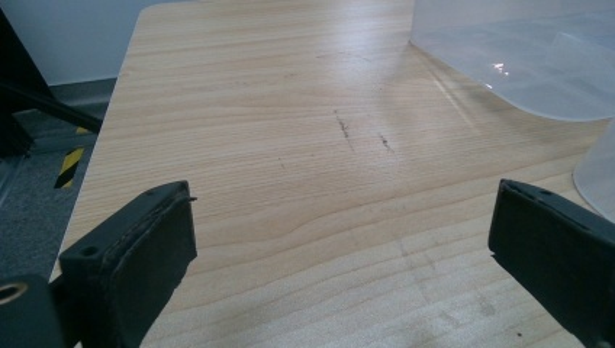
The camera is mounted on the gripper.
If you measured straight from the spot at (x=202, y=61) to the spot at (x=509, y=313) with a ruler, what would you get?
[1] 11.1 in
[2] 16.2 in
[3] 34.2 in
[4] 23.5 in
1
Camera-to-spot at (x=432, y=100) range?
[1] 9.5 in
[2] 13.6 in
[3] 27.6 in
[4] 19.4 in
1
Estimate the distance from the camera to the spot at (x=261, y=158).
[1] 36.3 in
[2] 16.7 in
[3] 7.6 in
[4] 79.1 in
3
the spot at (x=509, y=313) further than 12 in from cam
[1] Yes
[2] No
2
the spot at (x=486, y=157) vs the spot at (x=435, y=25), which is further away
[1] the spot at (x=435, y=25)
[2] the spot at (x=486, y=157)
1
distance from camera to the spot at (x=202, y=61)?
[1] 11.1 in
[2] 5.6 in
1
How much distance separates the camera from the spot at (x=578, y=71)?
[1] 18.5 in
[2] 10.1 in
2
